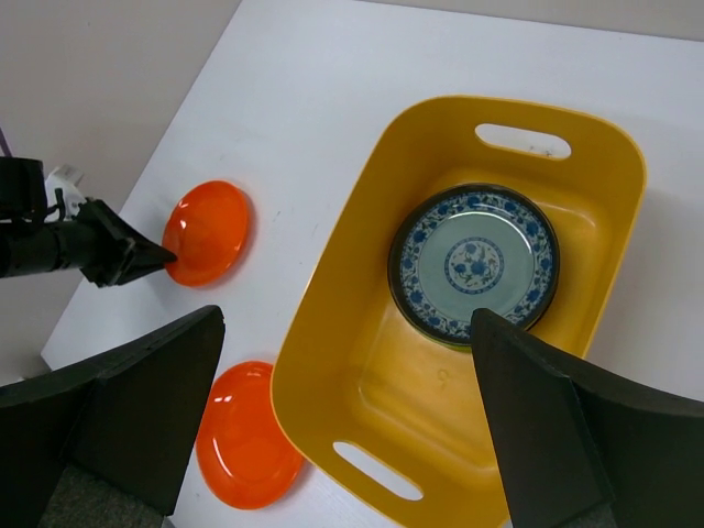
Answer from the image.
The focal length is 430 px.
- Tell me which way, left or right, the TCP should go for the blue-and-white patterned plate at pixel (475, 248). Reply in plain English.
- The blue-and-white patterned plate at pixel (475, 248) lies to the gripper's right.
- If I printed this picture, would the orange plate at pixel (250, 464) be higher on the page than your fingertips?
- No.
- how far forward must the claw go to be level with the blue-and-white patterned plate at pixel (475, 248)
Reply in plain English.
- The gripper's remaining advance to be level with the blue-and-white patterned plate at pixel (475, 248) is 18.4 cm.
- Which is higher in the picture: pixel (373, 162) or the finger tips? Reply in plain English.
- In the picture, pixel (373, 162) appears higher than the finger tips.
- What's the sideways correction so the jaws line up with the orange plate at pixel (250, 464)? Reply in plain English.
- The lateral move that lines the hand up with the orange plate at pixel (250, 464) is 11.5 cm to the left.
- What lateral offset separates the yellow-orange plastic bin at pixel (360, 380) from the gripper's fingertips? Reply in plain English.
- The horizontal offset in the image from the tool tip to the yellow-orange plastic bin at pixel (360, 380) is 0.3 cm to the right.
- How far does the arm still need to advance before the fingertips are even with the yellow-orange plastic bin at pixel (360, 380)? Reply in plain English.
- Looking down the gripper's axis, the fingertips are behind the yellow-orange plastic bin at pixel (360, 380) by 10.9 cm.
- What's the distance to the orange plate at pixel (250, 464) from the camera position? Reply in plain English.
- Seen from the camera, the orange plate at pixel (250, 464) lies at a depth of 46.4 cm.
